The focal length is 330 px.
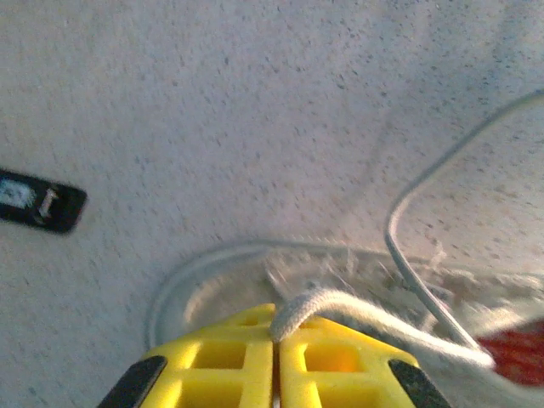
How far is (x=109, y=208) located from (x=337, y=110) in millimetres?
184

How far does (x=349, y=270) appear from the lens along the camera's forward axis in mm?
161

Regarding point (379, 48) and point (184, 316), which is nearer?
point (184, 316)

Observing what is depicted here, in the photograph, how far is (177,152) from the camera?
0.828 ft

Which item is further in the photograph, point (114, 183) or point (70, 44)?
point (70, 44)

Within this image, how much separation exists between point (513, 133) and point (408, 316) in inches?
6.21

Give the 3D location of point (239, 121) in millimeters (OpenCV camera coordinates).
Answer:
(-25, -62, 252)

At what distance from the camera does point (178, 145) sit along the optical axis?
254 mm

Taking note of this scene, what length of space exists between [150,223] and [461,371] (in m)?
0.202

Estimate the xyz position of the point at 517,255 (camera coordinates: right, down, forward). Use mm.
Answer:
(145, 31, 194)

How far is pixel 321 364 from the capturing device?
73mm

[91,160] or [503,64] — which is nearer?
[503,64]

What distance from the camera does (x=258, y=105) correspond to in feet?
0.832

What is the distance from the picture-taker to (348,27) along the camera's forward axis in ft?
0.862

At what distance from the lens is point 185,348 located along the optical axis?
67 mm

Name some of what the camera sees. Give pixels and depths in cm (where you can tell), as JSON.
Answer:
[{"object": "shoe", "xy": [501, 361], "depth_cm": 12.5}, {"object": "thick pale lace", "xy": [357, 308]}, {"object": "black bar", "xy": [38, 201], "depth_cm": 22.1}]

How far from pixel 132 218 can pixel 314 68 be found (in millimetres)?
178

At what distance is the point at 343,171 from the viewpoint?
0.227 metres
